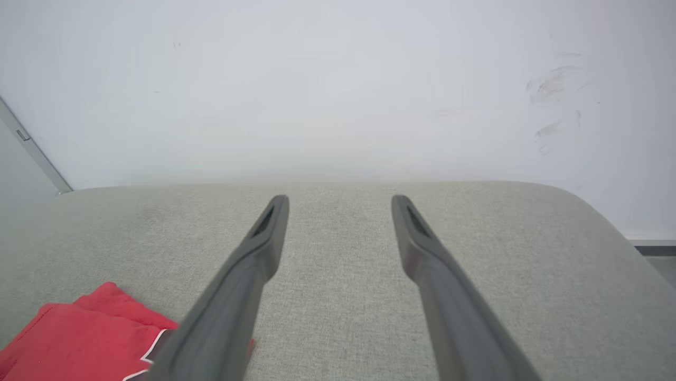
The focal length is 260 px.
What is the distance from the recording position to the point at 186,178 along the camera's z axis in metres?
0.73

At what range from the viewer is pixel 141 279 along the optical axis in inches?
12.20

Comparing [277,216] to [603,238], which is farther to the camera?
[603,238]

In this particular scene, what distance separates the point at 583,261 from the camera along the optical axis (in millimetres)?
278

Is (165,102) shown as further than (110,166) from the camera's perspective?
No

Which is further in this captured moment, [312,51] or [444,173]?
[444,173]

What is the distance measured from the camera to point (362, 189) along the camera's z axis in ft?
1.45

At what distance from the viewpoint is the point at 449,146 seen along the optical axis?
22.16 inches

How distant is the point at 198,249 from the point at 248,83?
1.223 feet

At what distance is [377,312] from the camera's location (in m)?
0.25

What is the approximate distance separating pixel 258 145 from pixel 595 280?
63.0 cm

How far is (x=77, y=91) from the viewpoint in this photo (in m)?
0.64

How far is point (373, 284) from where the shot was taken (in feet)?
0.89

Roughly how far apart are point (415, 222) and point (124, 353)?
0.916ft

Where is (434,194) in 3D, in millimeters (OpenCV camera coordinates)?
(155, 11, 406)

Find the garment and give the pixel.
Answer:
(79, 339)

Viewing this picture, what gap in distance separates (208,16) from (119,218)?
1.358 feet

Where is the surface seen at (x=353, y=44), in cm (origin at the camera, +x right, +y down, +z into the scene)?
(3.2, -27.0, 48.5)
